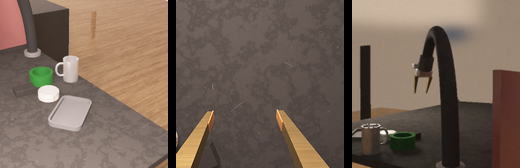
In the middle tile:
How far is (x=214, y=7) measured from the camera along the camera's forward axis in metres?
0.32

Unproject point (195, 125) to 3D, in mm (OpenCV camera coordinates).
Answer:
(-160, 103, 318)

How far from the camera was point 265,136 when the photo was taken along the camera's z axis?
33.5cm

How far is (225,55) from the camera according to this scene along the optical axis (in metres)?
0.32

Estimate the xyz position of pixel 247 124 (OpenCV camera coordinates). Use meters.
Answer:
(-0.033, 0.099, 0.330)

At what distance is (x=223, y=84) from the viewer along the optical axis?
1.059ft

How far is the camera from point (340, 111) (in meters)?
0.35

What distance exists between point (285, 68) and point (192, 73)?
0.751 feet

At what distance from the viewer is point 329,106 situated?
1.145ft

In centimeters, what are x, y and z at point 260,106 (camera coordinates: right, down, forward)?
(-0.1, 5.5, 33.3)

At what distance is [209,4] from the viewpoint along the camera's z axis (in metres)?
0.32

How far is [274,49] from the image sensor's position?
1.094ft

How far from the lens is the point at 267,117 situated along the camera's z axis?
335mm
